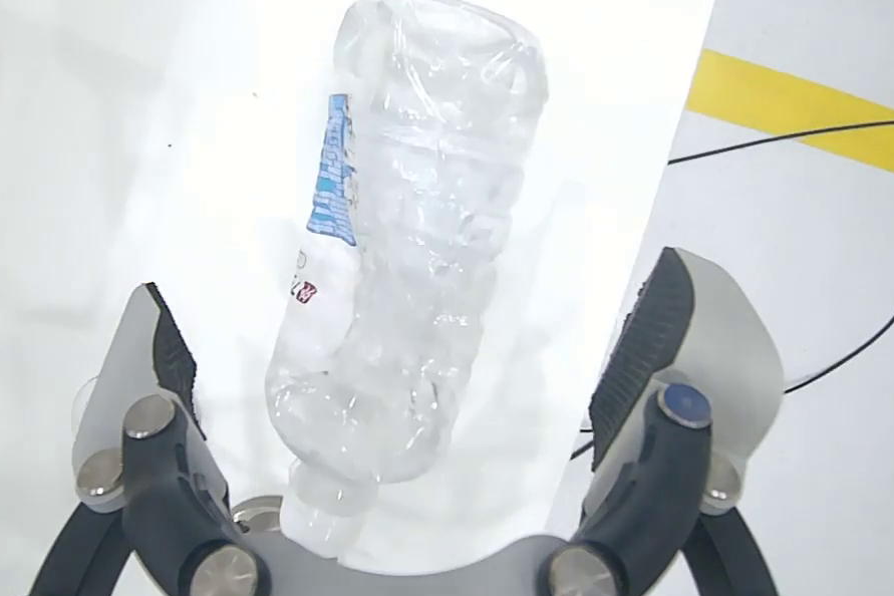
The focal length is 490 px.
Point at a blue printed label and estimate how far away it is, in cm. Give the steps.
Position in the image: (326, 198)
Edge pixels: (329, 97), (331, 236)
Size in pixels = sqrt((331 - 329)**2 + (236 - 97)**2) = 139 px
Physical size ~ 4.3 cm
Depth = focal length * physical size / size in pixels = 490 * 4.3 / 139 = 15.2 cm
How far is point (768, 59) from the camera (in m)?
0.76
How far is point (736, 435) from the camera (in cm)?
8.1
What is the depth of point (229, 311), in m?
0.19
